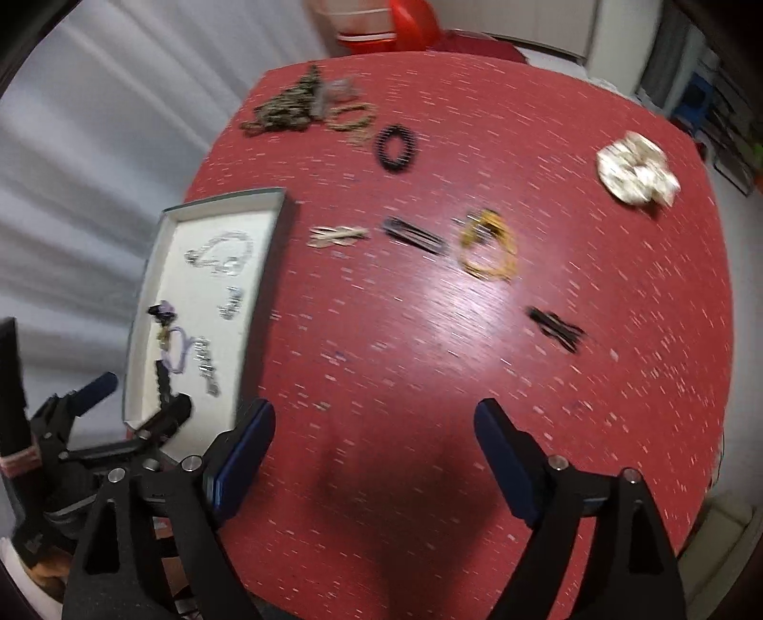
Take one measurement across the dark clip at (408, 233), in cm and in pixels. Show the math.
Real size ≈ 5.9 cm
Opposite edges: (382, 222), (445, 250)
Apparent size = √((445 − 382)² + (250 − 222)²) = 69 px
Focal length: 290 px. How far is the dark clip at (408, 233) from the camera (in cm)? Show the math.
Depth = focal length × real size ÷ apparent size = 290 × 5.9 ÷ 69 = 24.8 cm
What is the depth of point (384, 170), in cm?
26.0
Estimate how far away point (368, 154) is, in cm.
26.8
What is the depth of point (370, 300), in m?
0.24
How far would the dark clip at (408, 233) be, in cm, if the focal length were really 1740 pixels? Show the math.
Depth = focal length × real size ÷ apparent size = 1740 × 5.9 ÷ 69 = 148.8 cm
